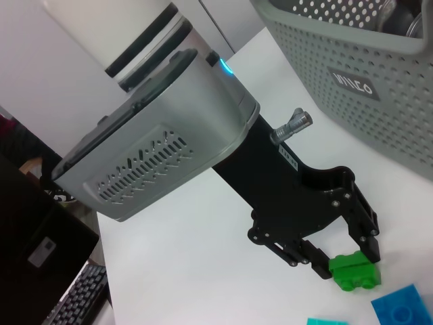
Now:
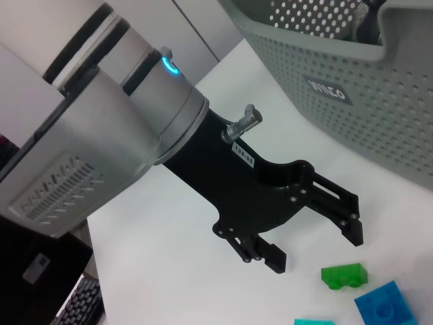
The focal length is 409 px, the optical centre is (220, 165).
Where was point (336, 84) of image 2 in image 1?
[364, 78]
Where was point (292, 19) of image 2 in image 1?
[316, 11]
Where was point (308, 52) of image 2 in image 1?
[336, 43]
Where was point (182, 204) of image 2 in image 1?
[192, 195]
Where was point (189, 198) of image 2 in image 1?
[200, 190]
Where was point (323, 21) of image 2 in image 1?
[347, 15]
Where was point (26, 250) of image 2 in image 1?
[33, 233]
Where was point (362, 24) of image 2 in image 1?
[389, 19]
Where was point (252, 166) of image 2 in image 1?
moved
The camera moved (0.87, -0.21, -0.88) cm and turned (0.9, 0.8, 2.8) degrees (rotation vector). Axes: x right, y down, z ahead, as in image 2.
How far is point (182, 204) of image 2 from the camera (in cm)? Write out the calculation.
Same point in image 1: (192, 195)
Lens distortion: small
Without the rotation = (192, 195) rotated by (-0.9, -0.8, -2.8) degrees = (188, 203)
Disparity in x = 188 - 182 = 6 px, too small to triangulate
Depth ~ 52.7 cm
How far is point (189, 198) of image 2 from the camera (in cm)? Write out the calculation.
Same point in image 1: (200, 190)
Lens distortion: small
Without the rotation = (200, 190) rotated by (-0.9, -0.8, -2.8) degrees = (196, 198)
Disparity in x = 196 - 189 = 7 px, too small to triangulate
Depth ~ 52.5 cm
